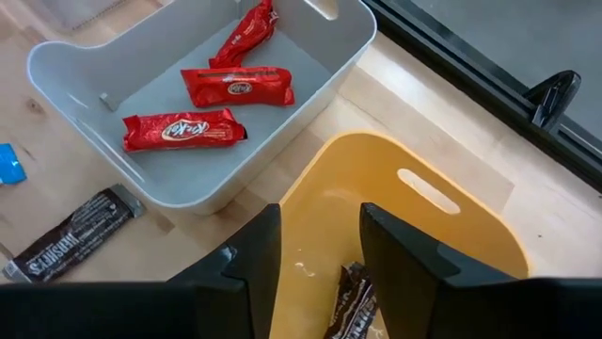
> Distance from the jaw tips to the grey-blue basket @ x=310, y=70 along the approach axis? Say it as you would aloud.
twenty centimetres
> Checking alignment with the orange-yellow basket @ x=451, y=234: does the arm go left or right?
right
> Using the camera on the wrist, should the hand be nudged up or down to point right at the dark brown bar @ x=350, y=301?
down
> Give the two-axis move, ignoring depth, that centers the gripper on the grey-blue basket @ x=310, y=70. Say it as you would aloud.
zero centimetres to the left / four centimetres up
